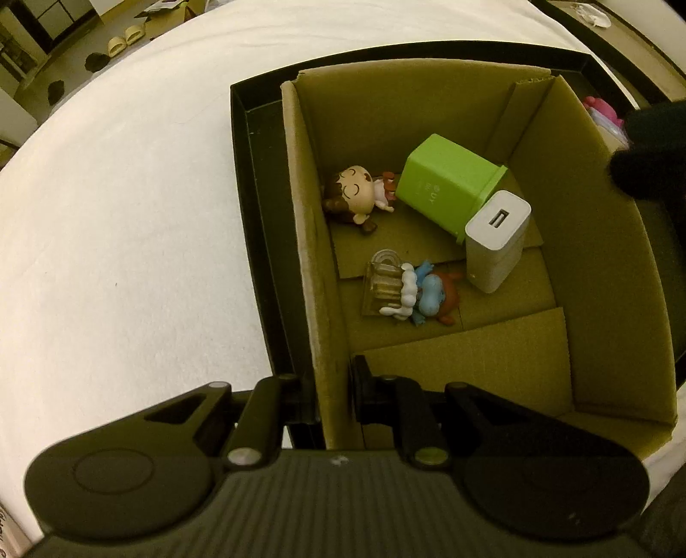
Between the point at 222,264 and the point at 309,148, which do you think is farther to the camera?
the point at 222,264

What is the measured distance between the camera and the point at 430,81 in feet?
0.45

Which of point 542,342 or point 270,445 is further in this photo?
point 542,342

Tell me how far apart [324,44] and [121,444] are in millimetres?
365

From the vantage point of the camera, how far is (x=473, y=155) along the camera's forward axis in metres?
0.16

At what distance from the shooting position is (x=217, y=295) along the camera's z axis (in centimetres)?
20.9

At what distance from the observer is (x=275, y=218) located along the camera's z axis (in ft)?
0.71

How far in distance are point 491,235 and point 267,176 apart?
0.17 meters

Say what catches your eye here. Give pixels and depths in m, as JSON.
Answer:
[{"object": "corrugated cardboard box", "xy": [600, 266], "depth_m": 0.134}]

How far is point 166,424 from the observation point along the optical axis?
6.5 centimetres

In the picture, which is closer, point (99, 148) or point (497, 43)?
point (497, 43)

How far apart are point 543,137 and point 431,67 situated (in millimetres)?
91

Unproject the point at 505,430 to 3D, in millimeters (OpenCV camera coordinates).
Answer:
(40, 34, 62)

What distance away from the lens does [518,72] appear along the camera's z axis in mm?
127

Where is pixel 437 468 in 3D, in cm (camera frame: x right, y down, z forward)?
(2.1, 3.7, 5.4)

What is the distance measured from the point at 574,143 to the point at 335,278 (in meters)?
0.17

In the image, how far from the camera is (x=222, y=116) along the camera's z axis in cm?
25.2

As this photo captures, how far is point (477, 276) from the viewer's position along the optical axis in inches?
6.73
